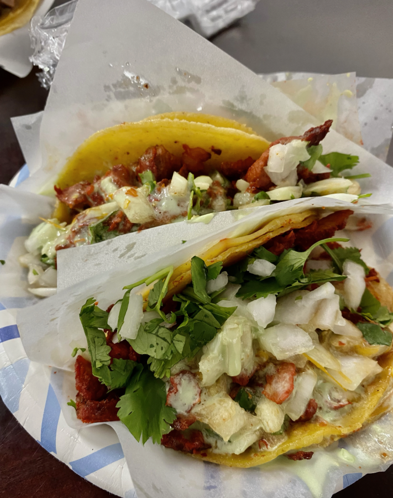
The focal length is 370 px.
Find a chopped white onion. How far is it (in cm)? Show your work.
Pixel: (285, 341)
Edge pixels: (259, 339), (312, 343)
Size in the image = √((312 - 259)² + (343 - 339)²) = 53 px
Actual size ≈ 2.2 cm
Depth = focal length × actual size / size in the image = 370 × 2.2 / 53 = 15.4 cm
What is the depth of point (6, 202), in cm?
19.5
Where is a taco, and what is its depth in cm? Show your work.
Pixel: (176, 179)
Edge pixels: (32, 231), (356, 156)
Size in the image = √((356 - 32)² + (231 - 156)²) = 333 px
Actual size ≈ 16.8 cm
Depth = focal length × actual size / size in the image = 370 × 16.8 / 333 = 18.7 cm
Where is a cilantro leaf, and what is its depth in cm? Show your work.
Pixel: (97, 340)
Edge pixels: (89, 299), (106, 385)
Size in the image = √((106 - 89)² + (385 - 299)²) = 88 px
Actual size ≈ 3.4 cm
Depth = focal length × actual size / size in the image = 370 × 3.4 / 88 = 14.3 cm
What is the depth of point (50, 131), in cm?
19.9
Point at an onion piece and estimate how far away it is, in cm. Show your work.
Pixel: (354, 371)
Edge pixels: (332, 376), (377, 364)
Size in the image = √((377 - 332)² + (376 - 364)²) = 47 px
Actual size ≈ 2.0 cm
Depth = focal length × actual size / size in the image = 370 × 2.0 / 47 = 15.7 cm
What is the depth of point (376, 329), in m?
0.170
